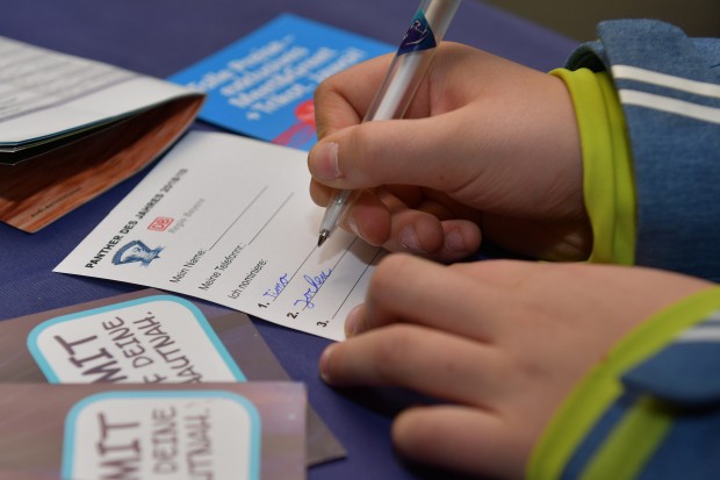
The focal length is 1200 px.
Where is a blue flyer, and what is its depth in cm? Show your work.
Position in the image: (275, 77)
Edge pixels: (199, 116), (387, 44)
Span in pixels = sqrt((387 - 199)^2 + (116 - 44)^2) = 201 px
Physical span ≈ 9.7 cm
Distance from the camera = focal length * physical span / span in pixels = 1200 * 9.7 / 201 = 57.9 cm
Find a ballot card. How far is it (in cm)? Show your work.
Position in the image: (231, 236)
Edge pixels: (115, 208), (373, 269)
Span in pixels = sqrt((373 - 115)^2 + (269 - 208)^2) = 265 px
Physical span ≈ 10.1 cm
Distance from the camera = focal length * physical span / span in pixels = 1200 * 10.1 / 265 = 45.7 cm
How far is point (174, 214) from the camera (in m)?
0.470
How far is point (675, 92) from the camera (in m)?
0.417
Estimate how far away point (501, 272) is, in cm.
39.5
